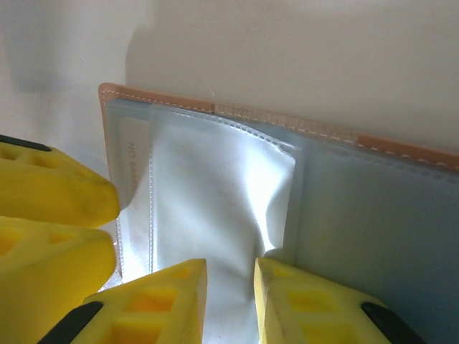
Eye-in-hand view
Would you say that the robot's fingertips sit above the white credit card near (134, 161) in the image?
no
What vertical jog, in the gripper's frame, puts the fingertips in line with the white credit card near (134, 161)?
up: 2.5 centimeters
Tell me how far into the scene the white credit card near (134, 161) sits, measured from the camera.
11.4 centimeters
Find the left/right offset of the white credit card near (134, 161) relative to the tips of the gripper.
left: 4.0 centimeters
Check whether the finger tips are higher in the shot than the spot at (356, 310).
yes
